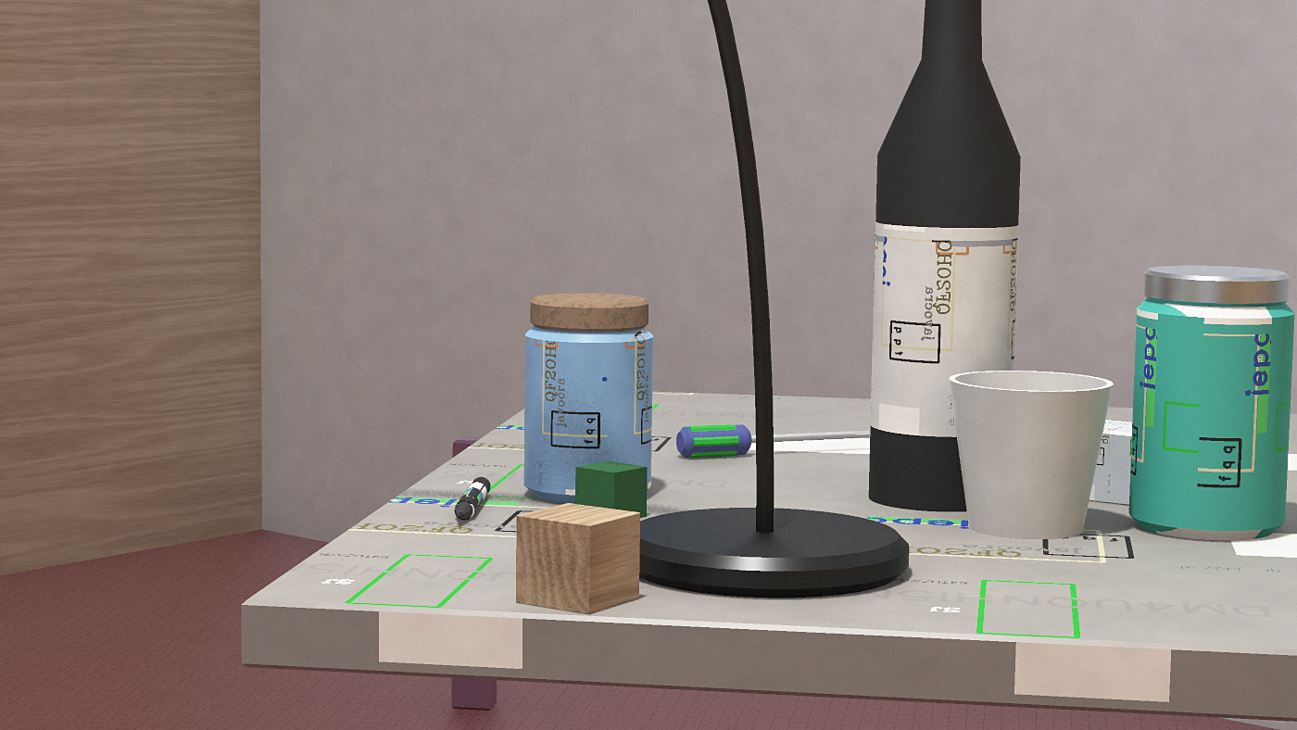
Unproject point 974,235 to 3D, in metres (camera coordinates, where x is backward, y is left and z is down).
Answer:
(-1.308, -0.170, -0.067)

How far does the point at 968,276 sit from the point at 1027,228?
2.572 metres

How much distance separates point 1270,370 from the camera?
4.088 ft

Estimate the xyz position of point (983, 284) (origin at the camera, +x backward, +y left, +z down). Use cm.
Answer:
(-131.3, -17.5, -4.2)

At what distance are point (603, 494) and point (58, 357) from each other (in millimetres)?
3515

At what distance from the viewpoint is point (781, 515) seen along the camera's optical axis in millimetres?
1208

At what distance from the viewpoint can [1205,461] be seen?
4.090ft

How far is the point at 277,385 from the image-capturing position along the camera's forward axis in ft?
16.353

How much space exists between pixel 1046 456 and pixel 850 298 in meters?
2.835

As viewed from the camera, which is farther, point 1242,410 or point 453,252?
point 453,252

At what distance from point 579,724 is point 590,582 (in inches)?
101.61

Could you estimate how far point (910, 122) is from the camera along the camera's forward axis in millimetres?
1318

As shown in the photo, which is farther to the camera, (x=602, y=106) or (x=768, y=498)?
(x=602, y=106)

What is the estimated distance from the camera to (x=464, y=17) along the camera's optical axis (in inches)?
179.93

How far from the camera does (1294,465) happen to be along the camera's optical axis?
1495 millimetres

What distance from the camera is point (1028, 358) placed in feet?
12.670

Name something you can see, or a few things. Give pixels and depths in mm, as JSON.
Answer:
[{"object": "jar", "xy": [585, 388], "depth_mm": 1316}]

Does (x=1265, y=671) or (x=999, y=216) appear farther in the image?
(x=999, y=216)
